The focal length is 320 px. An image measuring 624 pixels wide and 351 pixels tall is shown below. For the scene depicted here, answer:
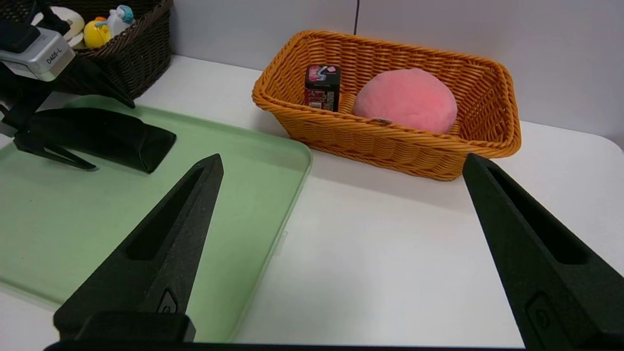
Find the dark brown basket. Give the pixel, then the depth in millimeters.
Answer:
[126,54], 427 millimeters

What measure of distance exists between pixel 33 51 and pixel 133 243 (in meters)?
0.300

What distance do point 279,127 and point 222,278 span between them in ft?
0.750

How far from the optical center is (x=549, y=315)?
0.074 metres

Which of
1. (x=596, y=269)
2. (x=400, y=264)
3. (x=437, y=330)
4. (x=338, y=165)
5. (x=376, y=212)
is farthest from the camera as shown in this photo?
(x=338, y=165)

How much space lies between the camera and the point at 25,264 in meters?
0.305

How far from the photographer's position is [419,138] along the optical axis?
31.5cm

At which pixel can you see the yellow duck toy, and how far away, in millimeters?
(97, 32), 496 millimeters

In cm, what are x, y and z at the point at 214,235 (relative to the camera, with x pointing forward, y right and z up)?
(33.0, -10.4, -5.8)

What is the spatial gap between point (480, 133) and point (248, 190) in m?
0.290

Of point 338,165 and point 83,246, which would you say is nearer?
point 83,246

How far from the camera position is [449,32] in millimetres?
418

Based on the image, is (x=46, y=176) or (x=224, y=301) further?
(x=46, y=176)

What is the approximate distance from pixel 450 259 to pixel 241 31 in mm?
450

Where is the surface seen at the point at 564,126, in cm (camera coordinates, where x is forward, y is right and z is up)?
(46.3, 36.9, 7.9)

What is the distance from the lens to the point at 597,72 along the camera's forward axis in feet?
1.319

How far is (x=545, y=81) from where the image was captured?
42.8cm

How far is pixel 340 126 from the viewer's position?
33.1 centimetres

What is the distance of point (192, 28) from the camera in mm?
532
